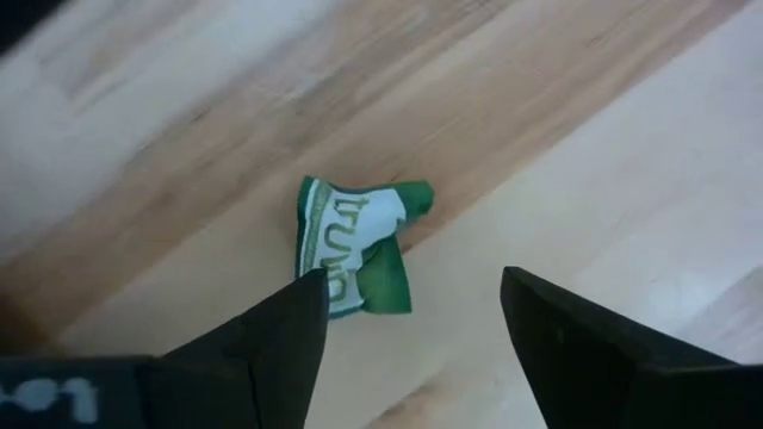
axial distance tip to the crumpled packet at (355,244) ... 0.8 inches.
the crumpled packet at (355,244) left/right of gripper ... Left.
